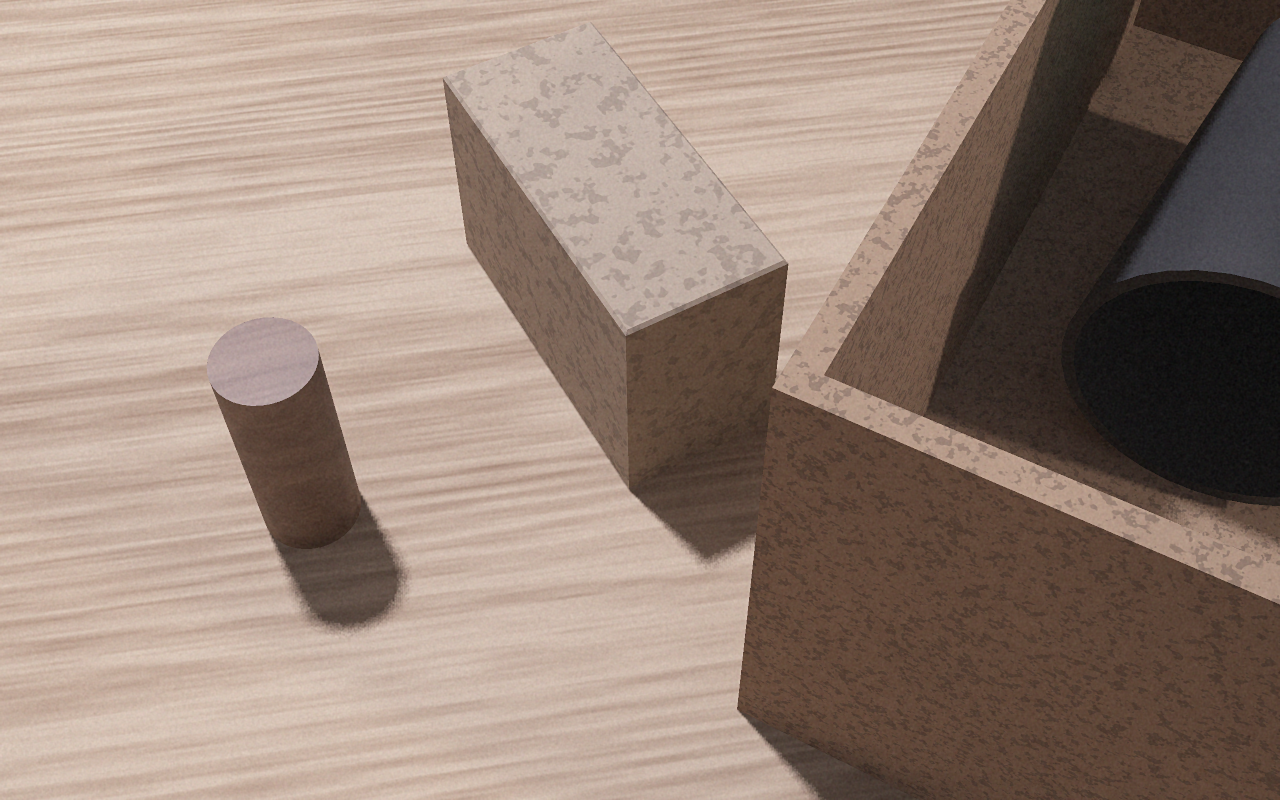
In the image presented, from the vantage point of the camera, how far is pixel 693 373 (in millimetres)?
347

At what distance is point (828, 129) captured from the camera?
44.2 centimetres

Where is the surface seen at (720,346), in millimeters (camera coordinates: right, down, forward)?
(18, -12, 344)

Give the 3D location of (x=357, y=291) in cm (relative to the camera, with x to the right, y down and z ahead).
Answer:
(-7.5, -2.9, 40.8)

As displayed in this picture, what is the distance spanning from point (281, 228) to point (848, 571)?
21.6cm

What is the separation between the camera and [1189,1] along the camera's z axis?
17.63 inches

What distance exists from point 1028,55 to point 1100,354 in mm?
92

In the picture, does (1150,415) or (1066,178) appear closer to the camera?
(1150,415)

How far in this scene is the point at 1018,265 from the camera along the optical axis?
40.8 centimetres

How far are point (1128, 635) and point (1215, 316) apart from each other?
17.0 centimetres

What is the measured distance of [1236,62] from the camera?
0.453m

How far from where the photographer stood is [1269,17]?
0.439 meters

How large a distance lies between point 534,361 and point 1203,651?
7.91 inches

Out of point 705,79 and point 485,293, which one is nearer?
point 485,293

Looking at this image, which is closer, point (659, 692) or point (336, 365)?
point (659, 692)

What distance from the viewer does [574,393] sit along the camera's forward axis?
0.380 m

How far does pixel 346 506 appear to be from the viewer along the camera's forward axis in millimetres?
358
